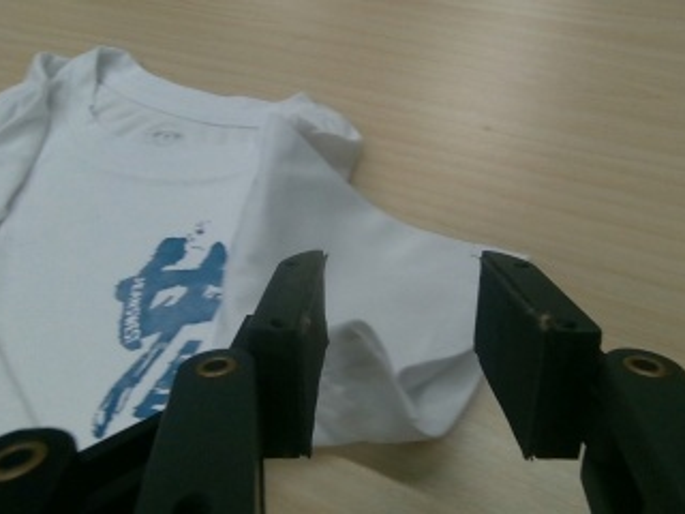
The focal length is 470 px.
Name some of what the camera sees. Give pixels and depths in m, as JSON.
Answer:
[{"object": "sleeve", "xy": [399, 322], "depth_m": 0.176}]

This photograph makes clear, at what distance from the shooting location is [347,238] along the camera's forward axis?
0.20 m

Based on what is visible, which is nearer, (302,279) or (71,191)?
(302,279)

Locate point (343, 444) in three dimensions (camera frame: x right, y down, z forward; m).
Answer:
(0.000, 0.063, 0.156)

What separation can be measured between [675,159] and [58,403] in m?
0.28

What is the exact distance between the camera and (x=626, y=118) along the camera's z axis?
0.23 meters

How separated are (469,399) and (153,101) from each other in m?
0.22

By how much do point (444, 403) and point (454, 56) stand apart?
0.671 ft

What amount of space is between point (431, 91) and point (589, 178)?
0.314 feet

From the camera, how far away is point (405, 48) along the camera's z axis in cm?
27.8

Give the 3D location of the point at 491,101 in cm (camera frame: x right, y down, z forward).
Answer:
(8.0, -8.4, 24.7)

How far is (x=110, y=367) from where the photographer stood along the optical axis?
0.575ft

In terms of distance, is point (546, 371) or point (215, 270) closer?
point (546, 371)

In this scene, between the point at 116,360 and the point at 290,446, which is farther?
the point at 116,360

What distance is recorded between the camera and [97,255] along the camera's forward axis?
0.20 metres

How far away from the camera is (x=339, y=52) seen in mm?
279

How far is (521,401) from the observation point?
0.255 feet

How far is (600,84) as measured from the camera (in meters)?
0.25
